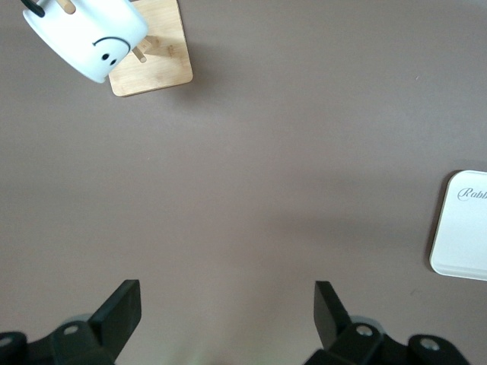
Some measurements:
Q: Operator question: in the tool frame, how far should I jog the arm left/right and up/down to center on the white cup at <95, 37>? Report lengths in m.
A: 0.143 metres to the left, then 0.201 metres up
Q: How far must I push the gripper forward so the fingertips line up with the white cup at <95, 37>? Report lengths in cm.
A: about 15.2 centimetres
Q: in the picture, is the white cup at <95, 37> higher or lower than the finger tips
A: higher
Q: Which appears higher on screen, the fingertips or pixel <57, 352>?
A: the fingertips
